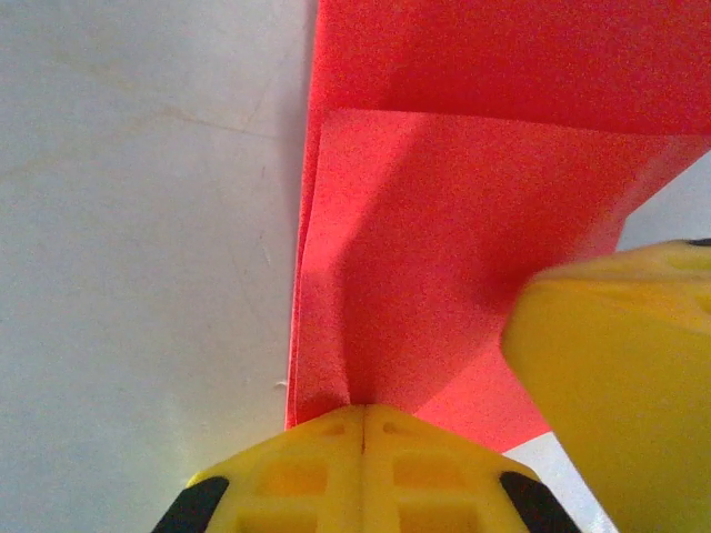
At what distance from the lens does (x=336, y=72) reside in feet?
0.198

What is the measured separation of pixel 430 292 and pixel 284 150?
0.137 ft

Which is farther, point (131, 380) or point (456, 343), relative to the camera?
point (456, 343)

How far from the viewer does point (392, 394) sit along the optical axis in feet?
0.312

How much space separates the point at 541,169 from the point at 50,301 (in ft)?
0.285

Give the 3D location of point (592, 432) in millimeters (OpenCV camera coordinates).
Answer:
(34, 24, 62)

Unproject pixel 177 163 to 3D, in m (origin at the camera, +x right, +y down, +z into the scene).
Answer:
(-0.023, -0.013, 0.055)

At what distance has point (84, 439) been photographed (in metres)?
0.063

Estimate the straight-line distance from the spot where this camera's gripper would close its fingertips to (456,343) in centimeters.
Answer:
2.8

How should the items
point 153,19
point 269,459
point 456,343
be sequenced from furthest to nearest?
point 456,343
point 269,459
point 153,19

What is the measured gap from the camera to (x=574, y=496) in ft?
0.639

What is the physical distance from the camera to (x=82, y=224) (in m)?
0.052

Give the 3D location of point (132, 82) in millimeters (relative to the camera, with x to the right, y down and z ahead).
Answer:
(-26, -21, 49)

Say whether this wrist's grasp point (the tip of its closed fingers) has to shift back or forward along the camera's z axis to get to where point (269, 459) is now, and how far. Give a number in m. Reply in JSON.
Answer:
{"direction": "back", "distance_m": 0.025}

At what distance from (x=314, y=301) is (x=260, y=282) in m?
0.010

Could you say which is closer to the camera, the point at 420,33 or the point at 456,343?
the point at 420,33

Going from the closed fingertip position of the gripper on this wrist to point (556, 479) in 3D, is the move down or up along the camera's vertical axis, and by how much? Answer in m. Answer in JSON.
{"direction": "down", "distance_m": 0.050}

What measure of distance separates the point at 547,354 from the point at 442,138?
39mm

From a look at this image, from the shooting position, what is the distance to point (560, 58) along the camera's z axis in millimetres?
80

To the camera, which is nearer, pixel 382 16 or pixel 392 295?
pixel 382 16

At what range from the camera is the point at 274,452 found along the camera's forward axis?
0.071 metres

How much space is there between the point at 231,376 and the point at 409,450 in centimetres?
3.2

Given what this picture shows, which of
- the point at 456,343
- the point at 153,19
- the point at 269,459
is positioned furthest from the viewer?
the point at 456,343

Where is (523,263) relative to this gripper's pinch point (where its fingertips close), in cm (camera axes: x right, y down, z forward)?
(3.6, -3.5, 0.4)

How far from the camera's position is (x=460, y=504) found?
2.26 inches

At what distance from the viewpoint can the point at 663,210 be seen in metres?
0.128

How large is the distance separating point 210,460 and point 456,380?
0.057 meters
